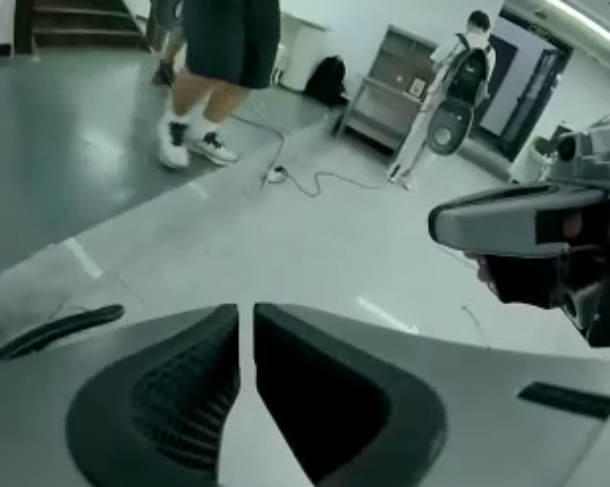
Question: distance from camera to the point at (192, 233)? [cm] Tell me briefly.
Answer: Measured from the camera, the point at (192, 233) is 127.8 cm away.

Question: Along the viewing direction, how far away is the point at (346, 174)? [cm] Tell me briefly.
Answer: Measured from the camera, the point at (346, 174) is 240.6 cm away.

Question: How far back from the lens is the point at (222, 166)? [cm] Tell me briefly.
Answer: The estimated depth of the point at (222, 166) from the camera is 125.3 cm.

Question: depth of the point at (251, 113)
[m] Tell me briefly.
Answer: The camera is separated from the point at (251, 113) by 1.896 m.

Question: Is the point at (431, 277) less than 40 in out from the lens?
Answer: No

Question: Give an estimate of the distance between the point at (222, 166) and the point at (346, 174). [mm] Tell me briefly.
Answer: Between the point at (222, 166) and the point at (346, 174), the distance is 1371 mm.

